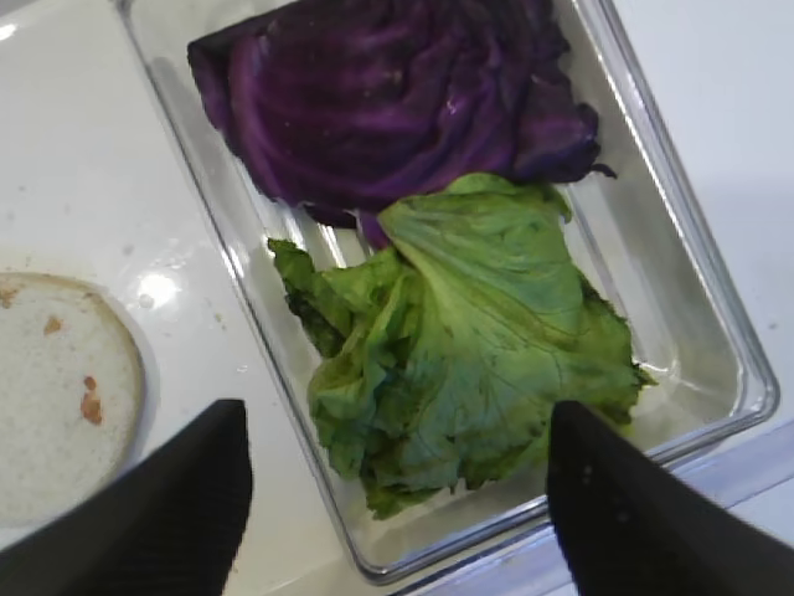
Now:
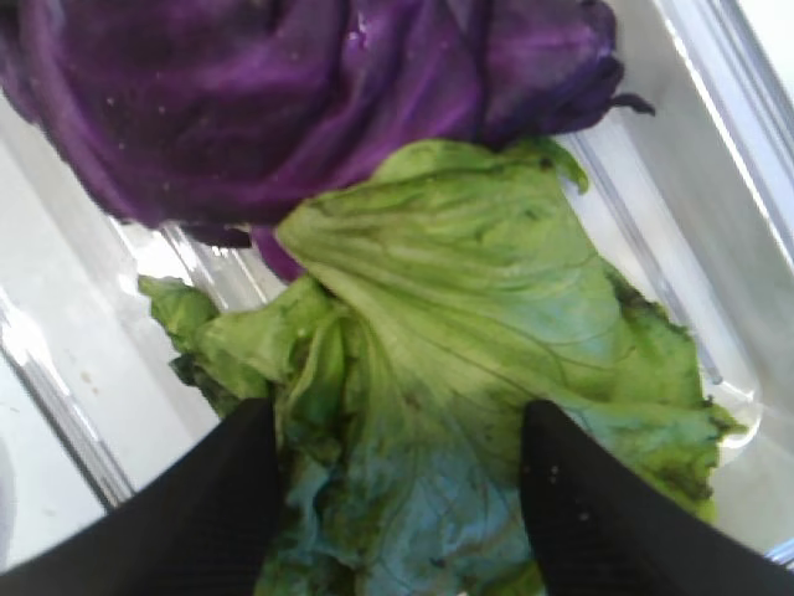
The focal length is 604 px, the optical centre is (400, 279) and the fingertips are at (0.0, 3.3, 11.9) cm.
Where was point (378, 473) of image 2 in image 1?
[423, 372]
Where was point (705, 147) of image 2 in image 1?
[649, 203]
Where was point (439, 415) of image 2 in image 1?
[464, 343]
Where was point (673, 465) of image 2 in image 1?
[607, 401]
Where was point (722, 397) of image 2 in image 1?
[646, 368]
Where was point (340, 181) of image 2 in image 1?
[423, 190]
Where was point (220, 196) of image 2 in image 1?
[346, 190]
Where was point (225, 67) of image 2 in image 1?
[370, 115]
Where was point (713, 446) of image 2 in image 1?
[635, 391]
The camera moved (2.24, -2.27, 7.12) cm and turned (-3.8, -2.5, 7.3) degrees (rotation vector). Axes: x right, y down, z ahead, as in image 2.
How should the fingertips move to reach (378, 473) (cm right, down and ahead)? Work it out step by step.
Same point in image 1: (423, 372)
Lens distortion: small
Corrected for the turn = (423, 372) rotated by (3.8, 2.5, -7.3) degrees = (458, 326)
Disparity in y = 326 - 473 = -147 px
Pixels from centre = 326 - 279 = 47 px
Depth = (focal length * move down - pixels from centre * move ahead) / disparity = (604 * (-2.27) - 47 * 7.12) / (-147) = (-1371.08 - 334.64) / (-147) = -1705.72 / (-147) = 11.6 cm
Right of the camera = (x - centre x) * depth / focal length = (378 - 400) * 11.6 / 604 = -0.4 cm
Down from the camera = (y - centre y) * depth / focal length = (473 - 279) * 11.6 / 604 = 3.7 cm
Offset = (right, down, depth) - fingertips = (-0.4, 3.7, 11.6) - (0.0, 3.3, 11.9) = (-0.4, 0.4, -0.3) cm
Between the fingers? yes
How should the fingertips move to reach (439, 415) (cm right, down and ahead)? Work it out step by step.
Same point in image 1: (464, 343)
Lens distortion: small
Corrected for the turn = (464, 343) rotated by (3.8, 2.5, -7.3) degrees = (495, 293)
Disparity in y = 293 - 415 = -122 px
Pixels from centre = 293 - 279 = 14 px
Depth = (focal length * move down - pixels from centre * move ahead) / disparity = (604 * (-2.27) - 14 * 7.12) / (-122) = (-1371.08 - 99.68) / (-122) = -1470.76 / (-122) = 12.1 cm
Right of the camera = (x - centre x) * depth / focal length = (439 - 400) * 12.1 / 604 = 0.8 cm
Down from the camera = (y - centre y) * depth / focal length = (415 - 279) * 12.1 / 604 = 2.7 cm
Offset = (right, down, depth) - fingertips = (0.8, 2.7, 12.1) - (0.0, 3.3, 11.9) = (0.8, -0.6, 0.2) cm
Between the fingers? yes
